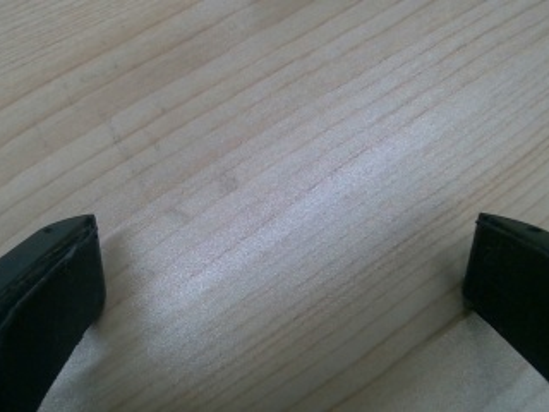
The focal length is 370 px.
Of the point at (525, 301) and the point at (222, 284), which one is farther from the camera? the point at (222, 284)
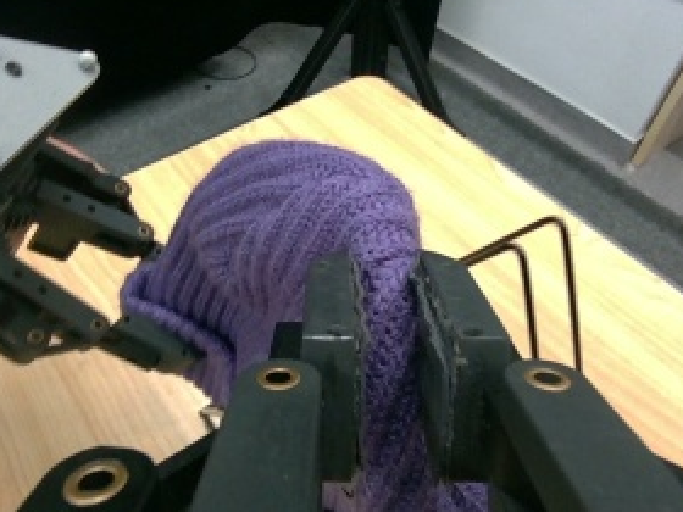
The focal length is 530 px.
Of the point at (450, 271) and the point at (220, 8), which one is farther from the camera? the point at (220, 8)
